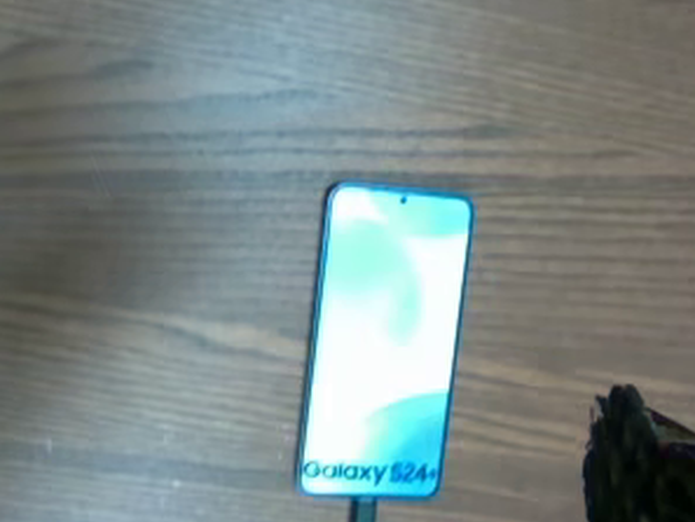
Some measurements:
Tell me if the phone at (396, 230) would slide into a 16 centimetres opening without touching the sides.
Yes.

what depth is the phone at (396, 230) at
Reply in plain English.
Seen from the camera, the phone at (396, 230) lies at a depth of 37.7 centimetres.

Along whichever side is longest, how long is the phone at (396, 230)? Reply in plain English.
From one end to the other, the phone at (396, 230) is roughly 15.7 centimetres.

